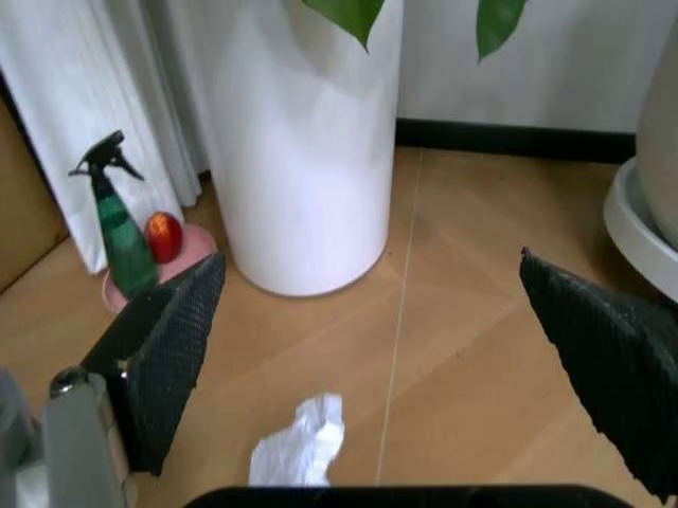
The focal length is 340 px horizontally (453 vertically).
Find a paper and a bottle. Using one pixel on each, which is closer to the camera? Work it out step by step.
Paper: at (295, 455), depth ≈ 40.3 cm
Bottle: at (132, 265), depth ≈ 62.4 cm
Comparison: 40.3 < 62.4
Answer: paper
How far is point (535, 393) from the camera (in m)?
0.487
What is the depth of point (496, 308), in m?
0.589
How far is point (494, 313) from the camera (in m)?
0.582
